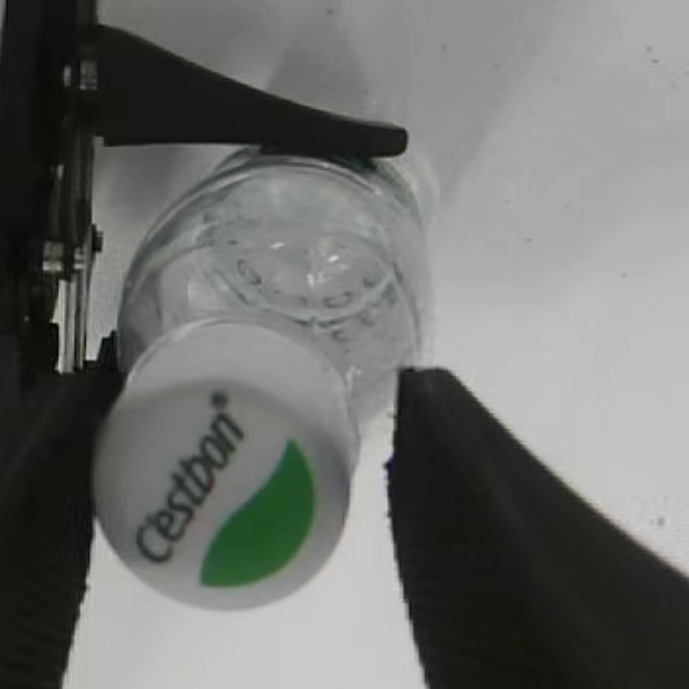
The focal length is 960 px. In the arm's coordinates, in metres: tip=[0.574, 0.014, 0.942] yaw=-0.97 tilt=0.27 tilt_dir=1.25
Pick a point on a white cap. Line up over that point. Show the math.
White cap: pixel (226, 439)
Where the gripper would land: (246, 443)
Gap right in the picture ≈ -0.001 m
Gap up in the picture ≈ 0.004 m
Picture right, in the arm's axes = (cos(yaw), sin(yaw)) = (cos(-0.97), sin(-0.97)) = (0.565, -0.825)
Picture up, in the arm's axes = (-sin(yaw), cos(yaw)) = (0.825, 0.565)
Move = gap right × picture right + gap up × picture up = -0.001 × (0.565, -0.825) + 0.004 × (0.825, 0.565) = (0.003, 0.003) m
Target = tip + move = (0.574, 0.014) + (0.003, 0.003) = (0.577, 0.017) m
Distance to move = √(0.003² + 0.003²) = 0.004 m
Lined up to begin with (within 0.02 m)? 0.004 < 0.02, so yes
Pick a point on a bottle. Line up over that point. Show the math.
Bottle: pixel (218, 298)
Where the gripper would land: (246, 443)
Gap right in the picture ≈ -0.012 m
Gap up in the picture ≈ 0.006 m
Picture right, in the arm's axes = (cos(yaw), sin(yaw)) = (cos(-0.97), sin(-0.97)) = (0.565, -0.825)
Picture up, in the arm's axes = (-sin(yaw), cos(yaw)) = (0.825, 0.565)
Move = gap right × picture right + gap up × picture up = -0.012 × (0.565, -0.825) + 0.006 × (0.825, 0.565) = (-0.002, 0.013) m
Target = tip + move = (0.574, 0.014) + (-0.002, 0.013) = (0.572, 0.027) m
Distance to move = √((-0.002)² + 0.013²) = 0.013 m
Lined up to begin with (within 0.02 m)? 0.013 < 0.02, so yes
